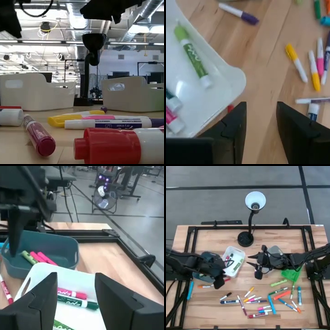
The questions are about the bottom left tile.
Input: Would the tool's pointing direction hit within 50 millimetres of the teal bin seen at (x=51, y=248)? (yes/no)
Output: No
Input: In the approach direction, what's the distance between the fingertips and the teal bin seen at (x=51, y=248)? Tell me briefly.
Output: 364 millimetres from the fingertips.
